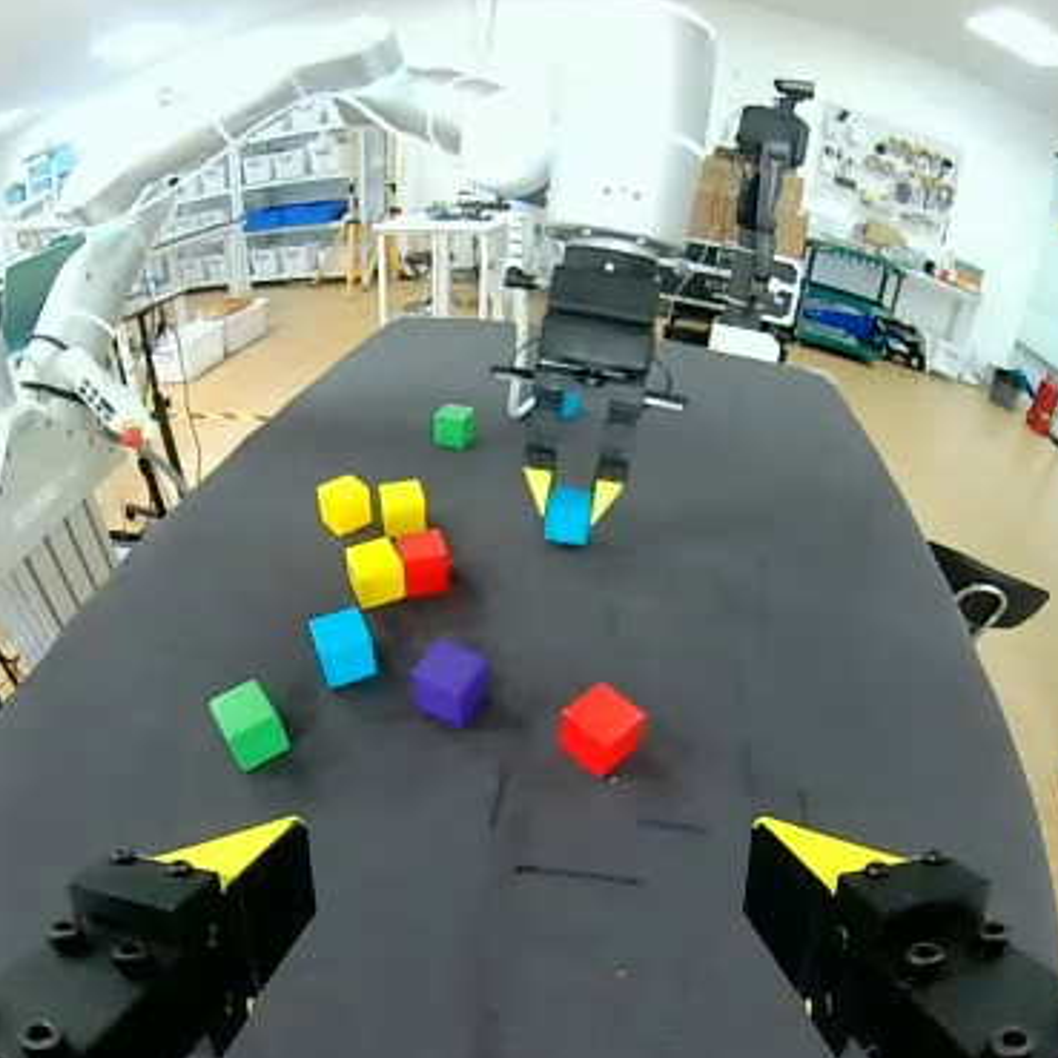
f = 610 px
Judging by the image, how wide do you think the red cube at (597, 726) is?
4.2cm
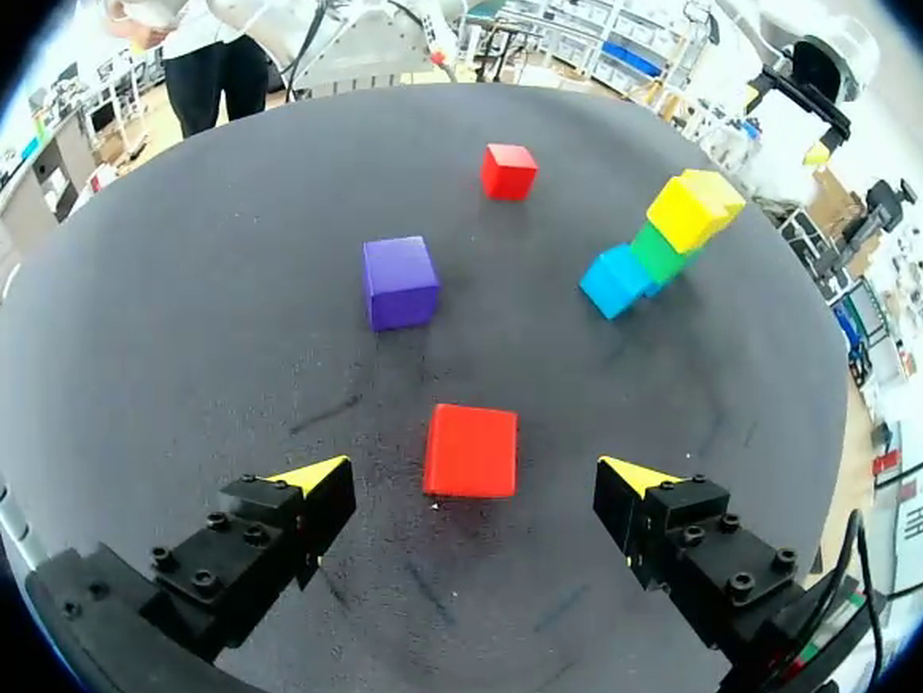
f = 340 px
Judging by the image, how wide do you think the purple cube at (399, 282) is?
3.0cm
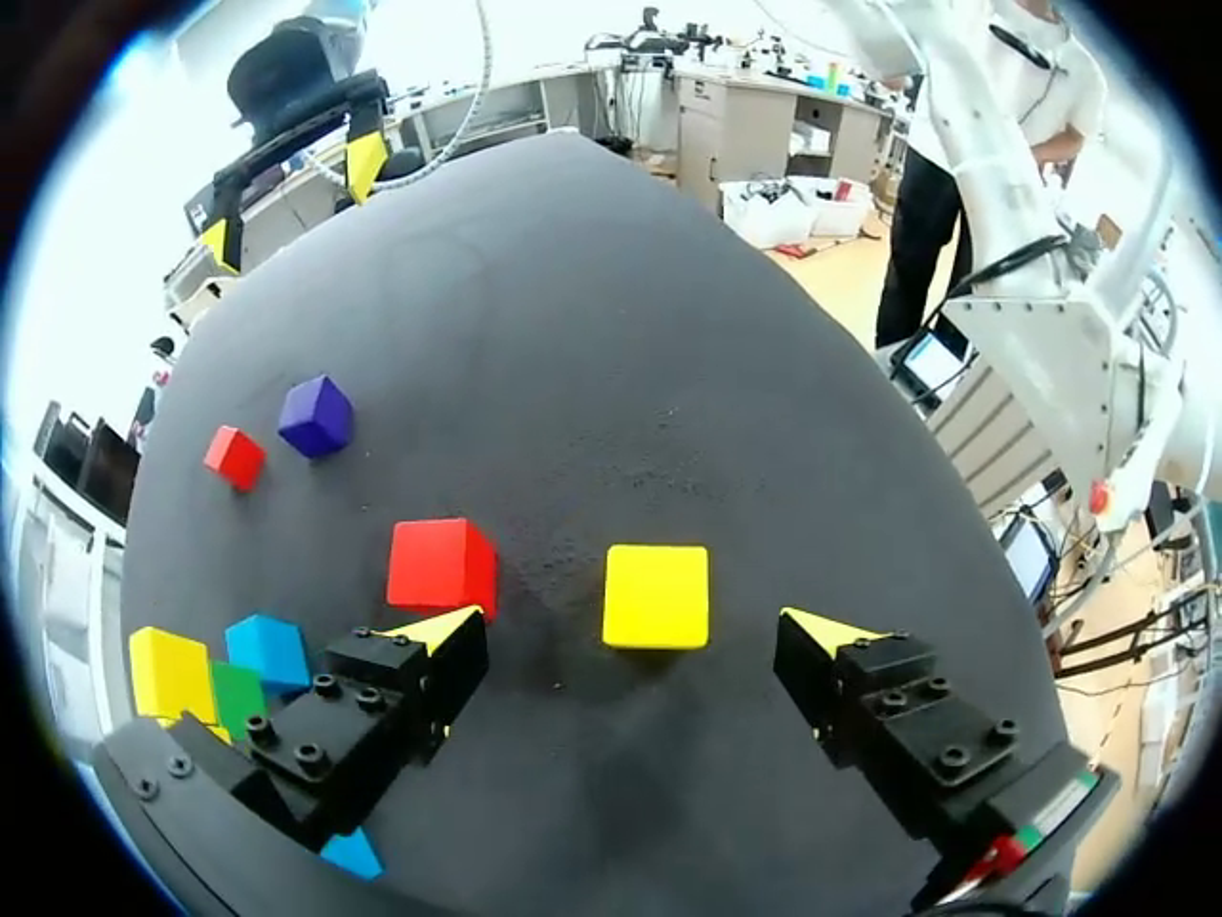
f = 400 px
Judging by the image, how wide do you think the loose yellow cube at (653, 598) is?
3.2cm
